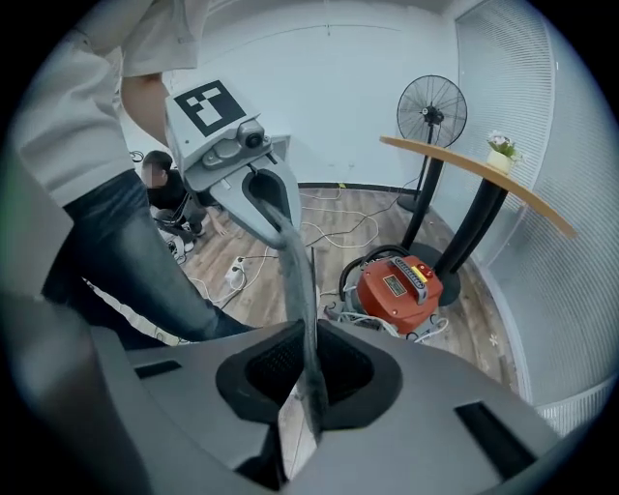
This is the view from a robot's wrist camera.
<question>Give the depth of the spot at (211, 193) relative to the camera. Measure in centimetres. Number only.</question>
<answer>11.9</answer>
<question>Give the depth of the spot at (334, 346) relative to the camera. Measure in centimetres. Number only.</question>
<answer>8.0</answer>
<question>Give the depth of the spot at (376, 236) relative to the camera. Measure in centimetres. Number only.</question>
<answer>115.7</answer>
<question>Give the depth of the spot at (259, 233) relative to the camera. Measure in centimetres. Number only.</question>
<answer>14.2</answer>
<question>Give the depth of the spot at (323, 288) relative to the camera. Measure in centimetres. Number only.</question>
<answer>83.5</answer>
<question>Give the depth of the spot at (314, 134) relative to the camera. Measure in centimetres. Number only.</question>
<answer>153.2</answer>
